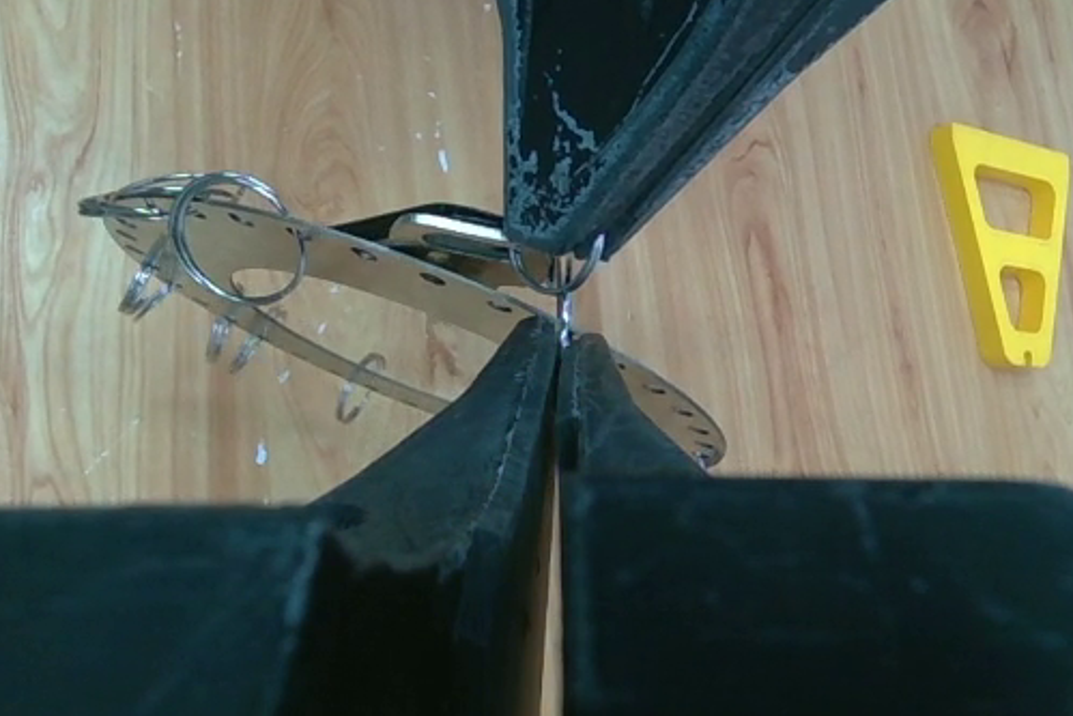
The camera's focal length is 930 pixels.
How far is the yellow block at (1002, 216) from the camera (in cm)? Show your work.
Physical size ≈ 12.4 cm
Edge pixels: (1002, 136), (1002, 366)
Size in the image = 366 - 136 = 230 px
Distance = focal length * physical size / size in the image = 930 * 12.4 / 230 = 50.1 cm
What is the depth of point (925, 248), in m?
0.48
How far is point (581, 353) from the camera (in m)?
0.13
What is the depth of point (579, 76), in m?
0.11
